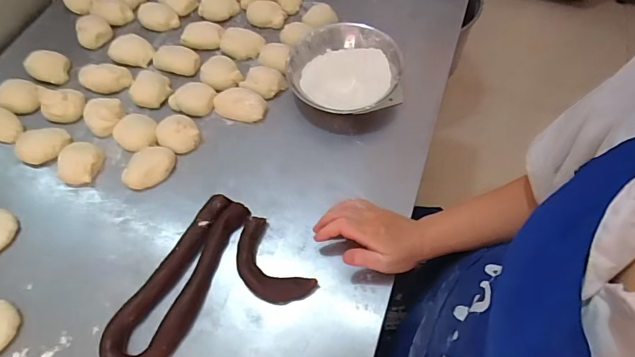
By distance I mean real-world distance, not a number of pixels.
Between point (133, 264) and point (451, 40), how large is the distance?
0.716m

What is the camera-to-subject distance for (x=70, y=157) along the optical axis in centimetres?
63.6

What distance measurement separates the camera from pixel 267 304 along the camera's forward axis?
0.539 meters

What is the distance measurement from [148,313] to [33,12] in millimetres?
692

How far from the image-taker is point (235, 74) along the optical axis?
699 millimetres

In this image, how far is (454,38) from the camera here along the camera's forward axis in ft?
2.736

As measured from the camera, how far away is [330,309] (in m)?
0.537

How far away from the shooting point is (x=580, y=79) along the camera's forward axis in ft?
6.494

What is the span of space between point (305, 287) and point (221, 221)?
0.491ft

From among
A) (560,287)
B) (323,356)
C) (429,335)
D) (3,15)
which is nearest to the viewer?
(560,287)

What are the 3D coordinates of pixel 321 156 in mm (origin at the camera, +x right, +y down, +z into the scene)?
(7, -37, 658)

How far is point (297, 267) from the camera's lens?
0.568 metres

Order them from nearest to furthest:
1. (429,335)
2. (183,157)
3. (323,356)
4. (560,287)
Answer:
(560,287) → (429,335) → (323,356) → (183,157)

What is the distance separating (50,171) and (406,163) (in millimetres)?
547

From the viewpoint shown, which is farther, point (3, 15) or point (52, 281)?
point (3, 15)

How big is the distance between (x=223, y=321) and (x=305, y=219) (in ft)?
0.563

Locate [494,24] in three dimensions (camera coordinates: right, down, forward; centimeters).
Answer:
(83.7, -72.6, 185.4)

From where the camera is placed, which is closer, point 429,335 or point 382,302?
point 429,335

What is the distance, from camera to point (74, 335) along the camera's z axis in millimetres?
539

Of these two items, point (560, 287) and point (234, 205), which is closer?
point (560, 287)

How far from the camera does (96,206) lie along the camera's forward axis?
62.0 centimetres

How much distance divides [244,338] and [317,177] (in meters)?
0.249

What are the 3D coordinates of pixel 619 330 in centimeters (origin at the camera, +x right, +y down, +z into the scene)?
(14.4, 7.2, 18.8)
